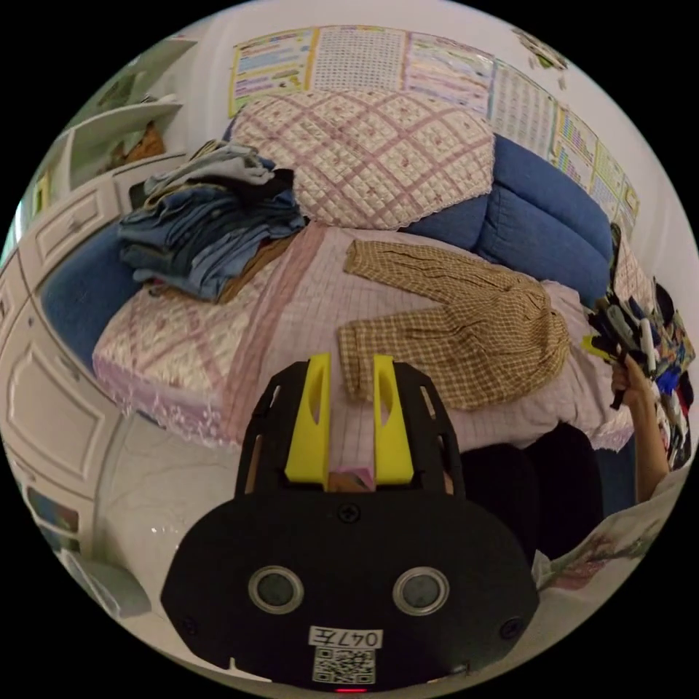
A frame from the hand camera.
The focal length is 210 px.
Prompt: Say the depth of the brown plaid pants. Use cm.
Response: 50.2 cm

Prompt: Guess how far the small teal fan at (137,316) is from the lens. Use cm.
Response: There isn't a small teal fan in this view.

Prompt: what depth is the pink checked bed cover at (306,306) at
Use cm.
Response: 53.4 cm

